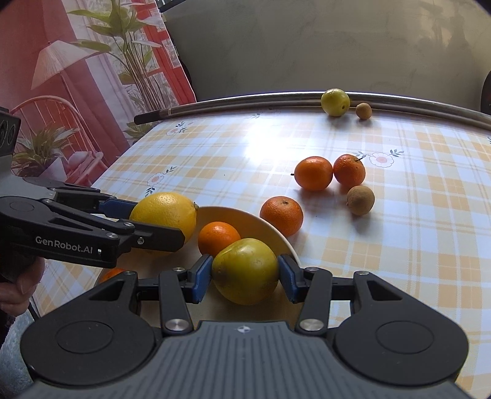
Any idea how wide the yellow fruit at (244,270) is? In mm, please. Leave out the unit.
39

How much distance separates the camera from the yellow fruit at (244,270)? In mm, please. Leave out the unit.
120

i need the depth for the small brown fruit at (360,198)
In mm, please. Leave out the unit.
182

